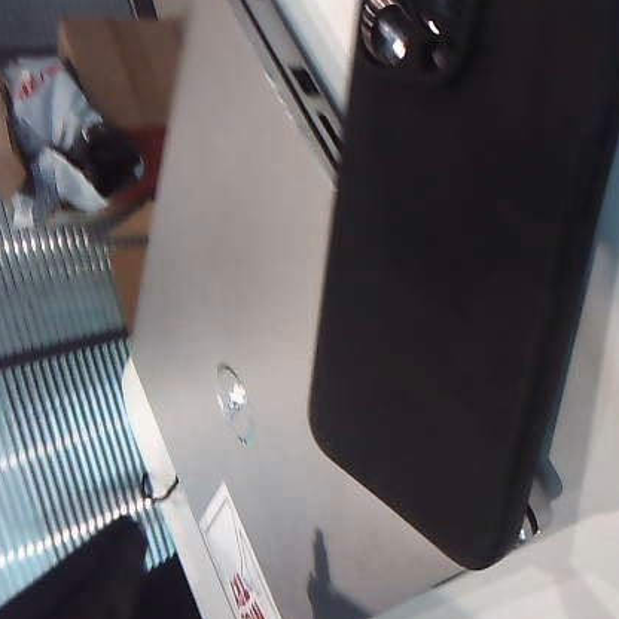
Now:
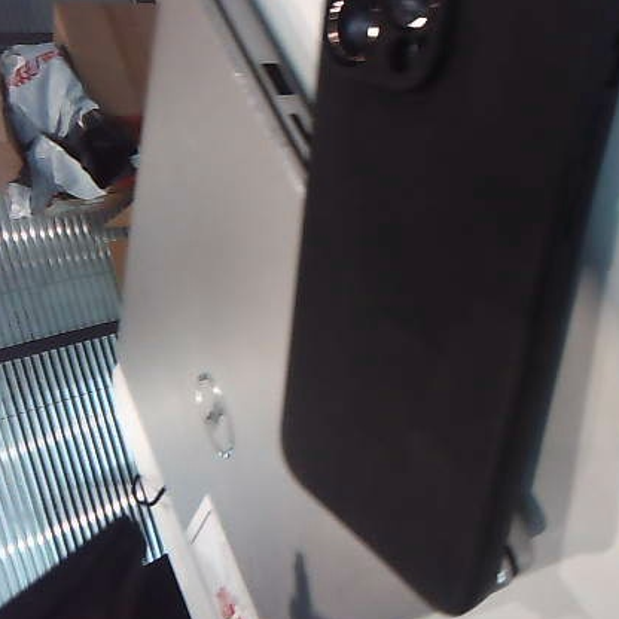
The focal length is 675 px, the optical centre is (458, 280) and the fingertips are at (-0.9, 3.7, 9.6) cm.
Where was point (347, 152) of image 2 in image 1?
[378, 145]
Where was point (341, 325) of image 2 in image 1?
[371, 303]
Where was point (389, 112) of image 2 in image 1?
[419, 107]
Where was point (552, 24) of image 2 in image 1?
[572, 24]
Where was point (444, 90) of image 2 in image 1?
[471, 85]
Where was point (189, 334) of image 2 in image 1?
[211, 326]
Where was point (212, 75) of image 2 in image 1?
[243, 80]
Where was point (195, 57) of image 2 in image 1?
[226, 63]
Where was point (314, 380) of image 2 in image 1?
[344, 357]
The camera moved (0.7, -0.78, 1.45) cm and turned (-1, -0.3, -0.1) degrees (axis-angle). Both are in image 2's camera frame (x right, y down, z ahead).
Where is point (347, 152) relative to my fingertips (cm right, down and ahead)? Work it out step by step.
Same point in image 1: (378, 145)
Lens distortion: small
With the camera's turn undone = (378, 145) rotated by (1, 0.3, 0.1) degrees = (382, 133)
Shift in x = 382 − 347 = 35 px
Pixels from centre = 382 − 458 = -76 px
Depth = (focal length × move right − pixels from centre × move ahead) / shift = (675 × 0.7 − (-76) × 1.45) / 35 = (472.5 − (-110.2)) / 35 = 582.7 / 35 = 16.6 cm
Right of the camera = (x − centre x) × depth / focal length = (347 − 458) × 16.6 / 675 = -2.7 cm
Down from the camera = (y − centre y) × depth / focal length = (152 − 280) × 16.6 / 675 = -3.1 cm
From the fingertips = (right, down, depth) − fingertips = (-2.7, -3.1, 16.6) − (-0.9, 3.7, 9.6) = (-1.8, -6.8, 7.0) cm
Is that point where the fingertips would close? no
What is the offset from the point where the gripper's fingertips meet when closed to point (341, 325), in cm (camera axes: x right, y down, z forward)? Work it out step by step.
Same point in image 1: (371, 303)
Lens distortion: small
With the camera's turn undone = (371, 303) rotated by (1, 0.3, 0.1) degrees = (375, 291)
Shift in x = 375 − 341 = 34 px
Pixels from centre = 375 − 458 = -83 px
Depth = (focal length × move right − pixels from centre × move ahead) / shift = (675 × 0.7 − (-83) × 1.45) / 34 = (472.5 − (-120.35)) / 34 = 592.85 / 34 = 17.4 cm
Right of the camera = (x − centre x) × depth / focal length = (341 − 458) × 17.4 / 675 = -3.0 cm
Down from the camera = (y − centre y) × depth / focal length = (325 − 280) × 17.4 / 675 = 1.2 cm
From the fingertips = (right, down, depth) − fingertips = (-3.0, 1.2, 17.4) − (-0.9, 3.7, 9.6) = (-2.1, -2.5, 7.8) cm
Is that point where the fingertips would close? no
